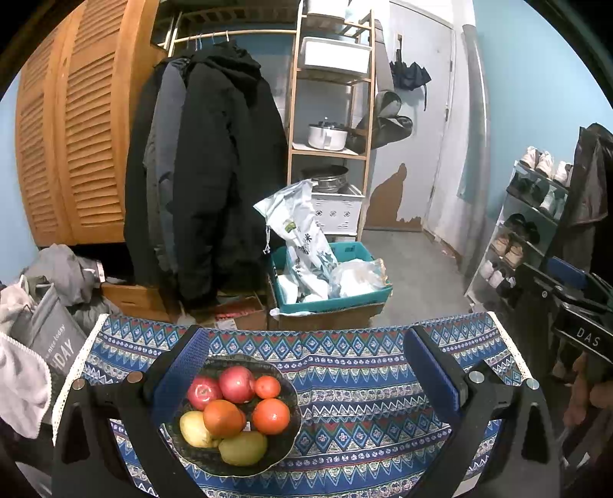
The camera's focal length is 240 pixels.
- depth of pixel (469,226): 148.0 centimeters
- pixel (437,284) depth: 134.5 centimeters
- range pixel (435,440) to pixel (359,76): 108.9 centimeters
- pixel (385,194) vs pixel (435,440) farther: pixel (385,194)
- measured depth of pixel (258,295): 91.6 centimeters
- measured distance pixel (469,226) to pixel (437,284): 59.4 centimeters
